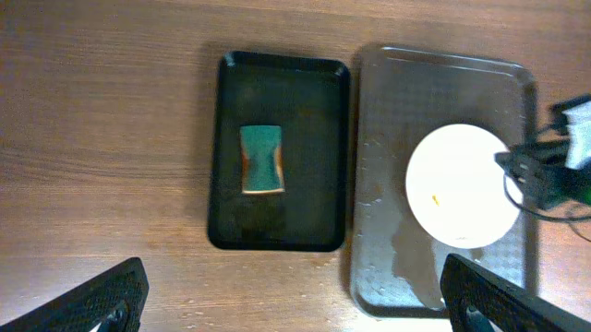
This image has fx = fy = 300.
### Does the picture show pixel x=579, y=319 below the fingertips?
Yes

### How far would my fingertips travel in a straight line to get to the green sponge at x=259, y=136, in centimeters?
33.6 cm

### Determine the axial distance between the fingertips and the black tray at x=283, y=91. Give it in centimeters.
39.0 cm

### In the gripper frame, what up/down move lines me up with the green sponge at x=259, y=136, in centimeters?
Down: 7.5 cm

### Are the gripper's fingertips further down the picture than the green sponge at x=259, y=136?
Yes

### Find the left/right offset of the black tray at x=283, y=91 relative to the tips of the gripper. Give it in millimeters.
Left: 21 mm

